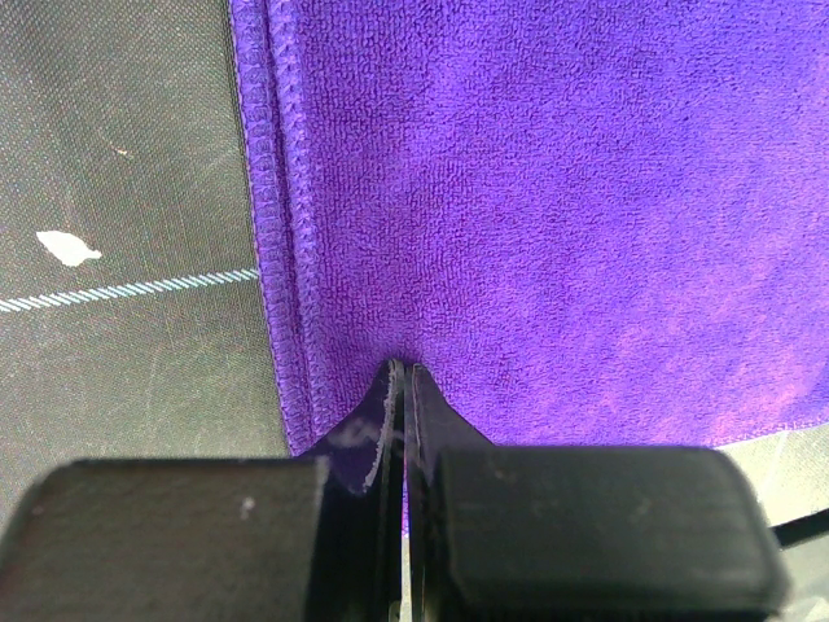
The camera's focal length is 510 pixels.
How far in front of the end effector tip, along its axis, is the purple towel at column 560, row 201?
30 millimeters

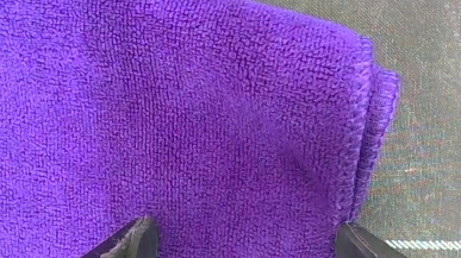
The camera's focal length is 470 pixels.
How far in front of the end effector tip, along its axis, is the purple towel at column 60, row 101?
28 millimeters

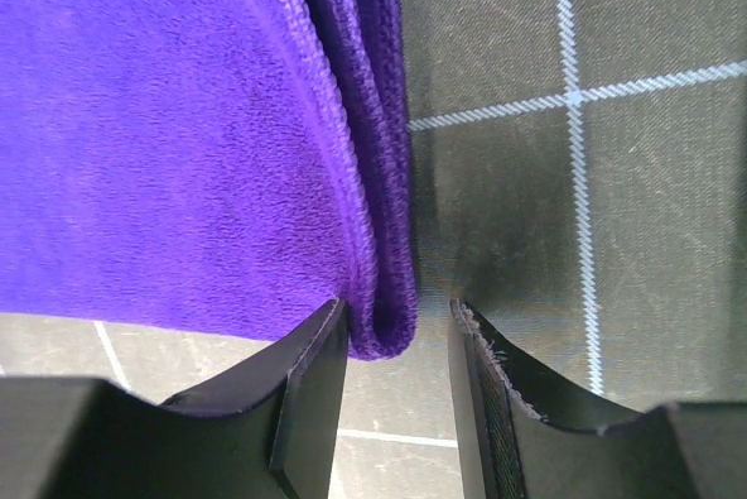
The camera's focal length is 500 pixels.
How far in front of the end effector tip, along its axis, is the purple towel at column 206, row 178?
36 millimeters

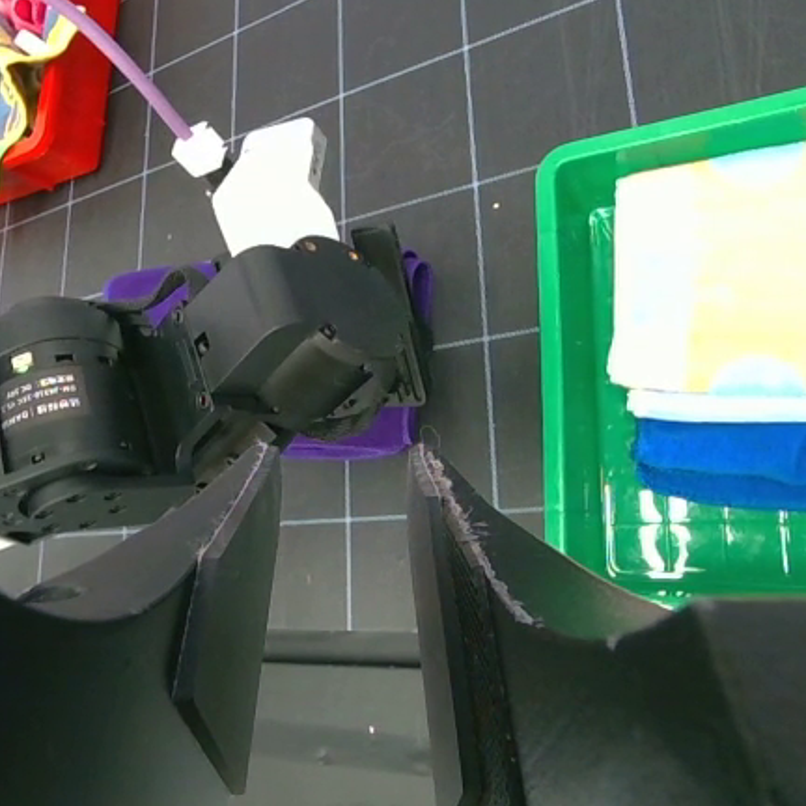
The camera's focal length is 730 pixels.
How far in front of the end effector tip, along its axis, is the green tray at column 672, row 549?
95 millimeters

